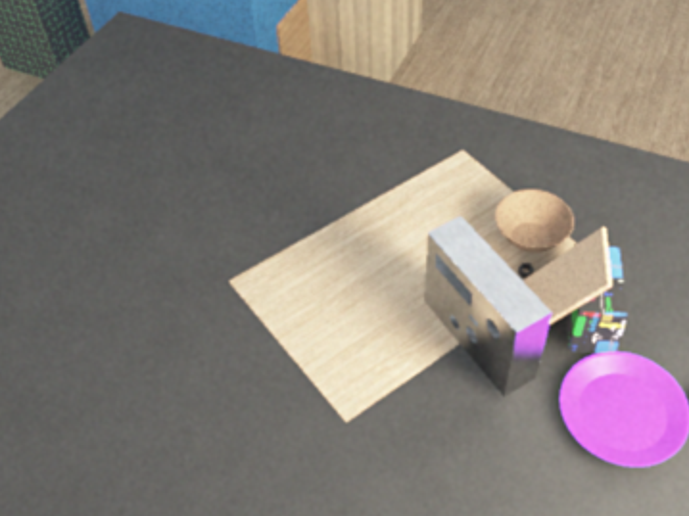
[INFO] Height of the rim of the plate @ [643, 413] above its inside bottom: 0.01 m
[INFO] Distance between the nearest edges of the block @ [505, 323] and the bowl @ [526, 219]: 0.09 m
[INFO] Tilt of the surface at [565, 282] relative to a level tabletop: 54 degrees
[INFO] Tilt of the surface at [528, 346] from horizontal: 90 degrees
